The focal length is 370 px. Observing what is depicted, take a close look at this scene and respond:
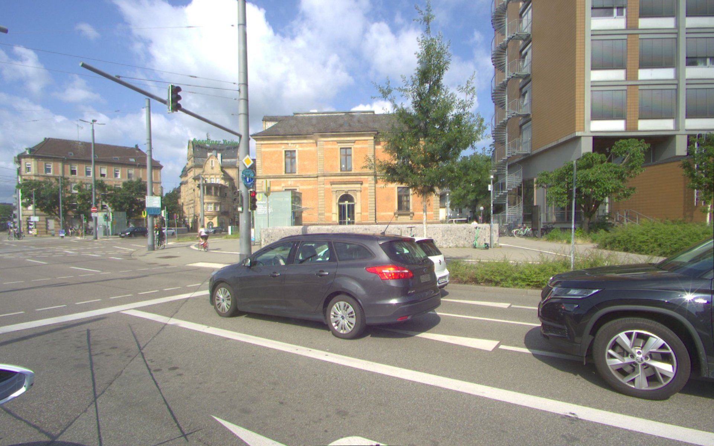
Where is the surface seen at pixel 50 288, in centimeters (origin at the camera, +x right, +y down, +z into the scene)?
(-832, 154, 990)

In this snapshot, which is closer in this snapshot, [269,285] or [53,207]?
[269,285]

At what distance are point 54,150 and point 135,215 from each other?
20.3 m

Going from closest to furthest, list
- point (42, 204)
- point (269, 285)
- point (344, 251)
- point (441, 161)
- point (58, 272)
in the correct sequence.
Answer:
point (269, 285)
point (344, 251)
point (441, 161)
point (58, 272)
point (42, 204)

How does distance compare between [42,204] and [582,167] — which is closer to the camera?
[582,167]

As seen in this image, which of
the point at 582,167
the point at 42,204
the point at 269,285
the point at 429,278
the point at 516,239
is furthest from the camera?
the point at 42,204

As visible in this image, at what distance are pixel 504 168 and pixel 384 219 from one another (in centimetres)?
1296

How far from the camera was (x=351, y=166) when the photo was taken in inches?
1779

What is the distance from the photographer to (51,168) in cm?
7865

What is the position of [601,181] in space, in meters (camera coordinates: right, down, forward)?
(15.25, -2.94, 22.86)

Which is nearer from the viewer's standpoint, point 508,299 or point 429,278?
point 429,278

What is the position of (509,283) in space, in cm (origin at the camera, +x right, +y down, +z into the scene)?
(393, 134, 943)

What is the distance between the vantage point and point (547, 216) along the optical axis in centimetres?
3247

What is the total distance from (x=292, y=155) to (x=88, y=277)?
29.7 m

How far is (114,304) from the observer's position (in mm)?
7697

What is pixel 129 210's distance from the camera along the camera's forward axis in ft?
254

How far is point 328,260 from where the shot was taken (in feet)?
18.2

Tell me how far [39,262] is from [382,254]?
65.1ft

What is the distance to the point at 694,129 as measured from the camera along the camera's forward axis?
27.0 meters

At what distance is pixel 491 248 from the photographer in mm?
20212

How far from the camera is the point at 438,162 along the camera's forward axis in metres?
11.4

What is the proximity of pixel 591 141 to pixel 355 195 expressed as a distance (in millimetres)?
21446

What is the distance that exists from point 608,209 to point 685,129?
7190 millimetres
